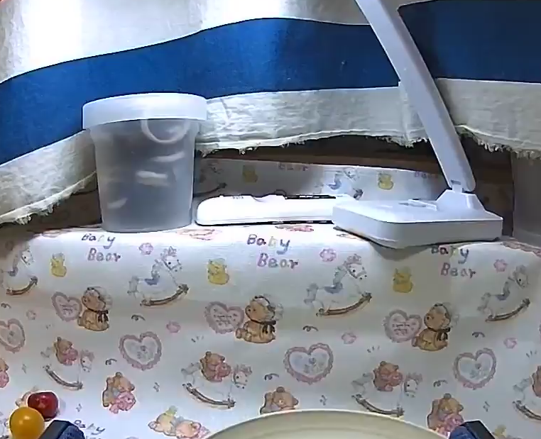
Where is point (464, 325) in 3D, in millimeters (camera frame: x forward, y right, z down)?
(299, 147, 75)

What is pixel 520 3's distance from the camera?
24.5 centimetres

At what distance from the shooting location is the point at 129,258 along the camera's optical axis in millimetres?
314

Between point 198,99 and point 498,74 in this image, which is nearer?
point 498,74

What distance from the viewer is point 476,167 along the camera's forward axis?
0.357 metres

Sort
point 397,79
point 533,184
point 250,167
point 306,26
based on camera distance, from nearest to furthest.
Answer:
point 533,184 → point 306,26 → point 397,79 → point 250,167

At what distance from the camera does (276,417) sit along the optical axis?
275 mm

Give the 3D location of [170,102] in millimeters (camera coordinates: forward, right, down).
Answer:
(318, -75, -91)

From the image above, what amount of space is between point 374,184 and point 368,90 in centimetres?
9.2

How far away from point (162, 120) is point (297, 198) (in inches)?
5.24

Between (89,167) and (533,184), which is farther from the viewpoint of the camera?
(89,167)

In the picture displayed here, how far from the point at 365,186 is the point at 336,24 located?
15.9 centimetres

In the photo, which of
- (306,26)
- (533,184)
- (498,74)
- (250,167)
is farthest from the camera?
(250,167)

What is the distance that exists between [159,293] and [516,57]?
312mm

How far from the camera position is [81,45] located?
335 mm

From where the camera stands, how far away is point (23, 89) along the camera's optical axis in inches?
11.54

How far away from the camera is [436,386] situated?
0.987ft

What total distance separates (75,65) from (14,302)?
0.210 m

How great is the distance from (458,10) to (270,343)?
28.8cm

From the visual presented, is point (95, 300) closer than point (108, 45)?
Yes

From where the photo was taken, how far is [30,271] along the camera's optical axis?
322 millimetres

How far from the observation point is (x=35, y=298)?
0.324 meters

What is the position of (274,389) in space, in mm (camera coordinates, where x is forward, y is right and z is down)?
(313, 3, 128)
